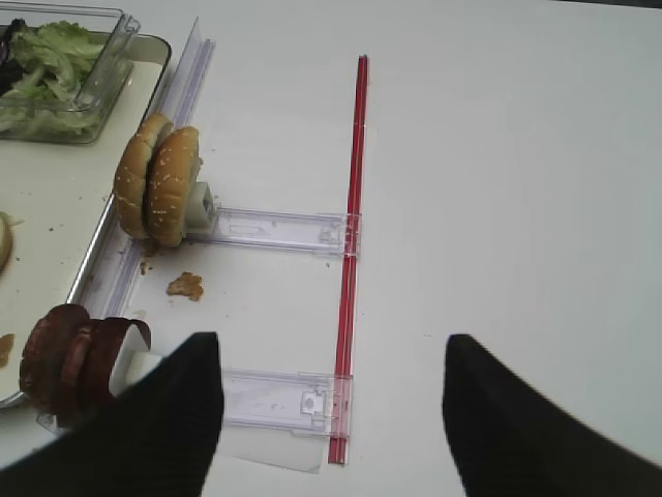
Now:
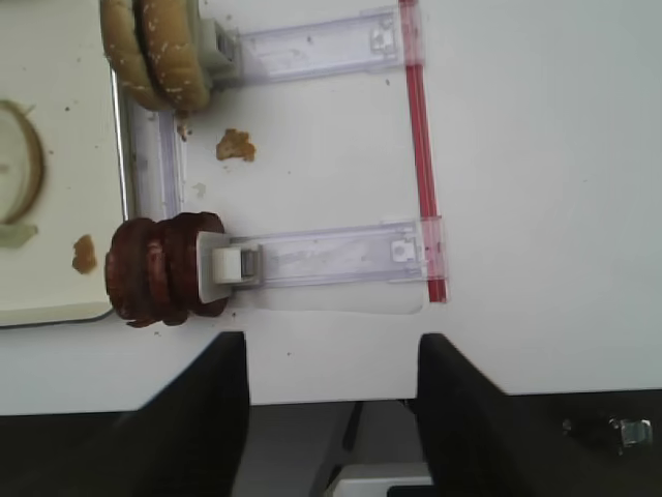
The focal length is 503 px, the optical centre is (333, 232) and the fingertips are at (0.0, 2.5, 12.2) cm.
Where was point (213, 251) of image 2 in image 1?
[136, 353]
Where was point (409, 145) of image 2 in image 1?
[335, 314]
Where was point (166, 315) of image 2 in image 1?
[63, 409]
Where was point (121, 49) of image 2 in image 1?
[132, 171]
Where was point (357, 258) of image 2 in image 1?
[267, 403]
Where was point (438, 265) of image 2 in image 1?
[342, 423]
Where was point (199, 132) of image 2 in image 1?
[158, 269]
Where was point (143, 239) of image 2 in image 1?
[76, 323]
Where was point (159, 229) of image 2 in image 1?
[93, 322]
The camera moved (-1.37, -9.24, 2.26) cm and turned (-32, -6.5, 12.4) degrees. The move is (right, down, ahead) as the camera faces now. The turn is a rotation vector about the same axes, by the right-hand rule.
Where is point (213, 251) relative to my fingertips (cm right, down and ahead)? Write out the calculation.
Match in image 1: (136, 353)
Lens distortion: small
With the camera's turn undone = (136, 353) rotated by (32, 6.5, -12.4) degrees = (198, 100)
Disparity in y = 100 − 251 = -151 px
Pixels from centre = 100 − 232 = -132 px
Depth = (focal length × move down − pixels from centre × move ahead) / disparity = (503 × (-9.24) − (-132) × 2.26) / (-151) = (-4647.72 − (-298.32)) / (-151) = -4349.4 / (-151) = 28.8 cm
Right of the camera = (x − centre x) × depth / focal length = (213 − 333) × 28.8 / 503 = -6.9 cm
Down from the camera = (y − centre y) × depth / focal length = (251 − 232) × 28.8 / 503 = 1.1 cm
From the fingertips = (right, down, depth) − fingertips = (-6.9, 1.1, 28.8) − (0.0, 2.5, 12.2) = (-6.9, -1.4, 16.6) cm
Is that point where the fingertips would close? no
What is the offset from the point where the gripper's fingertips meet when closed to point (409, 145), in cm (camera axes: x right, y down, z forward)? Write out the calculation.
Match in image 1: (335, 314)
Lens distortion: small
With the camera's turn undone = (335, 314) rotated by (32, 6.5, -12.4) degrees = (382, 13)
Disparity in y = 13 − 145 = -132 px
Pixels from centre = 13 − 232 = -219 px
Depth = (focal length × move down − pixels from centre × move ahead) / disparity = (503 × (-9.24) − (-219) × 2.26) / (-132) = (-4647.72 − (-494.94)) / (-132) = -4152.78 / (-132) = 31.5 cm
Right of the camera = (x − centre x) × depth / focal length = (409 − 333) × 31.5 / 503 = 4.8 cm
Down from the camera = (y − centre y) × depth / focal length = (145 − 232) × 31.5 / 503 = -5.4 cm
From the fingertips = (right, down, depth) − fingertips = (4.8, -5.4, 31.5) − (0.0, 2.5, 12.2) = (4.8, -7.9, 19.3) cm
Is that point where the fingertips would close? no
